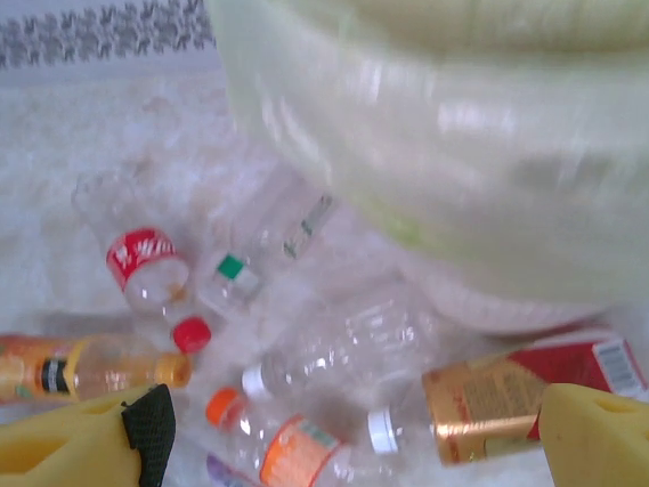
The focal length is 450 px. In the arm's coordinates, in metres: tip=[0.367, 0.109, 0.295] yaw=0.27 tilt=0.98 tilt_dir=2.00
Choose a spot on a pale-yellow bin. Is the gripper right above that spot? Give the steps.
Pale-yellow bin: pixel (479, 130)
Spot straight below the gripper: (441, 466)
Offset right in the picture ≈ 0.033 m
Offset up in the picture ≈ 0.063 m
Picture right, in the arm's axes = (cos(yaw), sin(yaw)) = (cos(0.27), sin(0.27)) = (0.964, 0.267)
Picture up, in the arm's axes = (-sin(yaw), cos(yaw)) = (-0.267, 0.964)
Move = offset right * picture right + offset up * picture up = 0.033 * (0.964, 0.267) + 0.063 * (-0.267, 0.964) = (0.015, 0.070) m
Goal = tip + move = (0.367, 0.109) + (0.015, 0.070) = (0.382, 0.179) m
Distance to move = sqrt(0.015^2 + 0.070^2) = 0.072 m
Lined up (within 0.02 m)? 0.072 >= 0.02, so no
